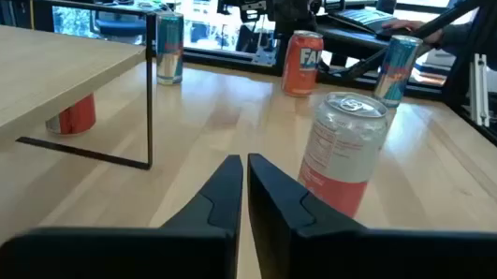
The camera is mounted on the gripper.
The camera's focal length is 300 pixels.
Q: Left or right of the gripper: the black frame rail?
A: left
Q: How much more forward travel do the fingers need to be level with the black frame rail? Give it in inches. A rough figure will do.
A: approx. 9 inches
